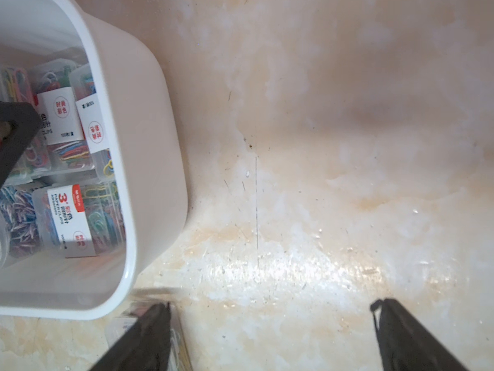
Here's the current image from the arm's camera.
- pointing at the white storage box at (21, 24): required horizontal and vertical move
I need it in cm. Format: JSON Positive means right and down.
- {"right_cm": -14.6, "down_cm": -8.5}
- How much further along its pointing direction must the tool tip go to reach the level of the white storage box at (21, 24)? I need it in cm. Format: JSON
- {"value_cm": 11.4}
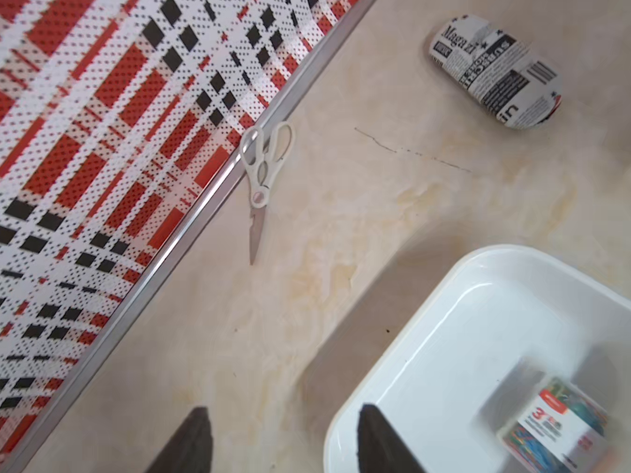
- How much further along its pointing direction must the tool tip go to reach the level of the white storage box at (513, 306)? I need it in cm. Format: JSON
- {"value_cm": 16.9}
